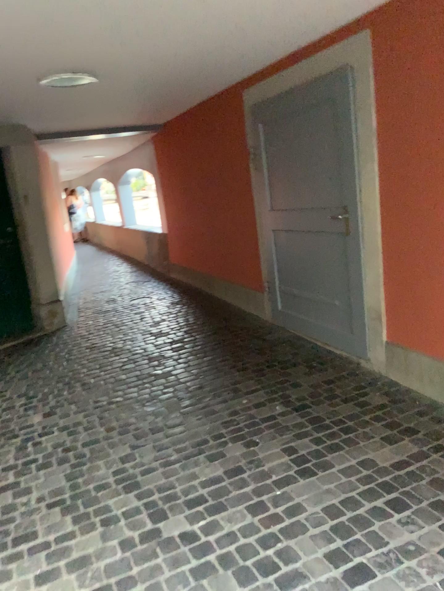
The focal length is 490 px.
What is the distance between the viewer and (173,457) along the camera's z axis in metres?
2.52

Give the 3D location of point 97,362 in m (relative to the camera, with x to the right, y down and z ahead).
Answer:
(-1.01, 0.60, 4.02)

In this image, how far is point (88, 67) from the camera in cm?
299

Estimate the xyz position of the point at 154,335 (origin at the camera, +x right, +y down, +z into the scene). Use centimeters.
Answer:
(-61, 43, 456)

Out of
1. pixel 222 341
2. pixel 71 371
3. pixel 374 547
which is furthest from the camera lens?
pixel 222 341

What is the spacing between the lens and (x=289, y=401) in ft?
9.78

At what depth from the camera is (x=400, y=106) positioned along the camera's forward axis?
2.65 metres

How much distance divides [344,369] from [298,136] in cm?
169

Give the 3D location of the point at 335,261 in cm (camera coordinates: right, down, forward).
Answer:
(80, -20, 344)

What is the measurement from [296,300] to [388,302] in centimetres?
113

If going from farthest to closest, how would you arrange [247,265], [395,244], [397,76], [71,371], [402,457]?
[247,265] > [71,371] > [395,244] > [397,76] > [402,457]

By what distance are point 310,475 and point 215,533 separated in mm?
535

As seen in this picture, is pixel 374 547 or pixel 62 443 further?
pixel 62 443

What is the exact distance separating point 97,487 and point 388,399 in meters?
1.68

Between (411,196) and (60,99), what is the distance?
8.83ft

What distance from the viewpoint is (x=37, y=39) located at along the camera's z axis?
2418 mm

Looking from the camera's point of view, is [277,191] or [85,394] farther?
[277,191]

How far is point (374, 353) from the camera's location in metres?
3.25

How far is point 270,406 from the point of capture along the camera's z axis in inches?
116

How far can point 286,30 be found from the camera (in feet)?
9.22

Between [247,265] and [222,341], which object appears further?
[247,265]

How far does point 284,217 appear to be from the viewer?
398 centimetres

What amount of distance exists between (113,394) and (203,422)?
2.69ft
